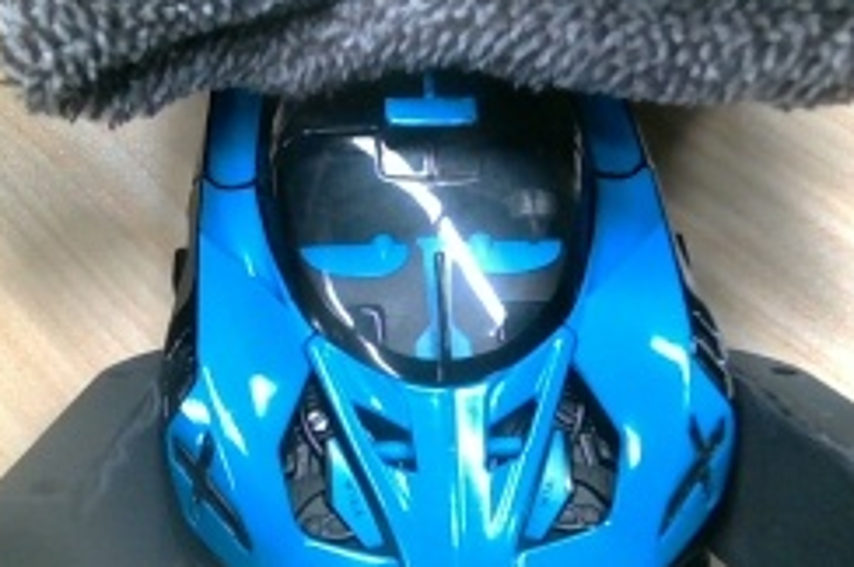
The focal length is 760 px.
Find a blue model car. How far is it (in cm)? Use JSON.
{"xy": [449, 425], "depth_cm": 7.5}
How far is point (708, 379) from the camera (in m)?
0.077
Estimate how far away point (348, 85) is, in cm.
8.6
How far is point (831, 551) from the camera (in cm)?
6.8
